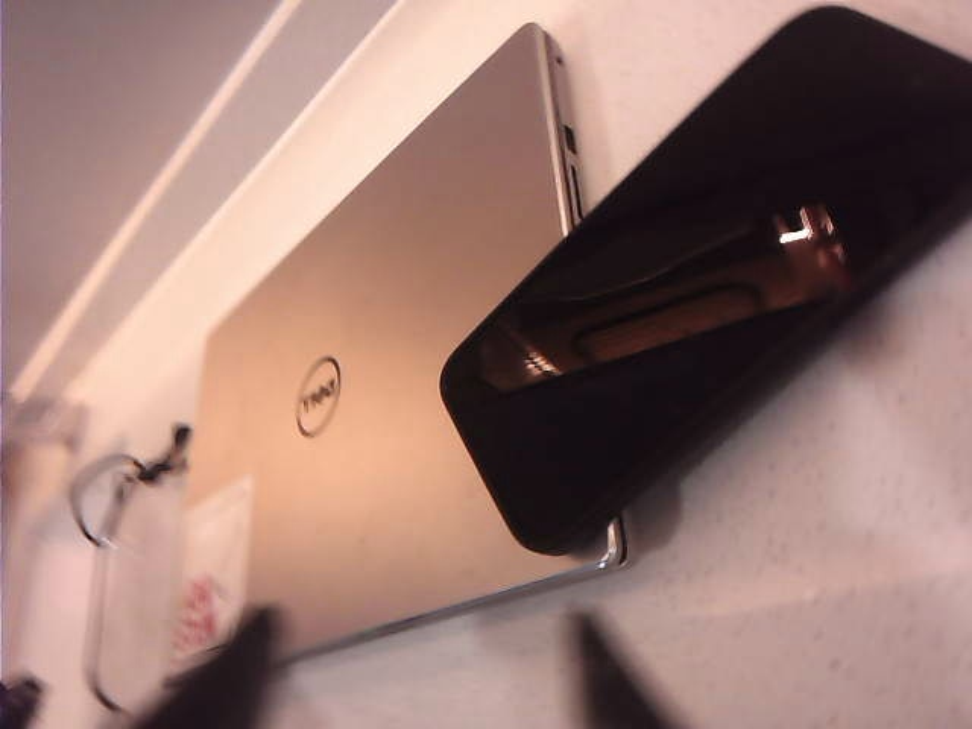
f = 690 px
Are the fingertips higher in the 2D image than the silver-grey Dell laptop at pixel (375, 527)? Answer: No.
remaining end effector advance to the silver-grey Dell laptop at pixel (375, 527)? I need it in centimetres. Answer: Something like 13.2 cm.
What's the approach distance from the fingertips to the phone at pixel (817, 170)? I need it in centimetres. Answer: 12.0 cm from the fingertips.
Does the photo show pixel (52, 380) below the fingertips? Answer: No.
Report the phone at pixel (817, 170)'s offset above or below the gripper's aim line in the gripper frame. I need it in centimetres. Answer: The up/down move of the end effector in its own frame that lines it up with the phone at pixel (817, 170) is 3.0 cm up.
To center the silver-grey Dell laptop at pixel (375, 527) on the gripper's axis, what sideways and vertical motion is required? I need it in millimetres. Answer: You'd move 40 mm to the left and 113 mm down.
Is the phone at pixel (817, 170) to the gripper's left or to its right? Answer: Right, no doubt.
